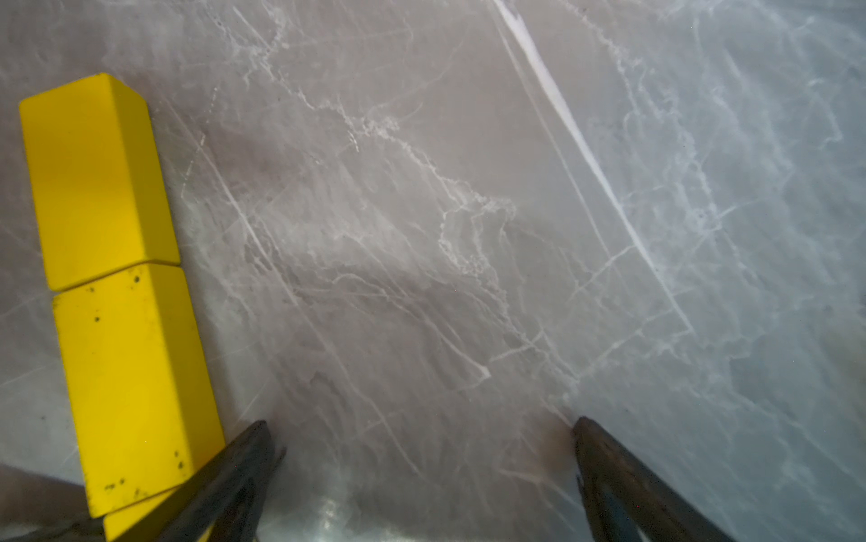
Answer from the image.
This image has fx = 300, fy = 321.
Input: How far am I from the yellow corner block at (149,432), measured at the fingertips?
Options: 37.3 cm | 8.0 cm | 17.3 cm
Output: 8.0 cm
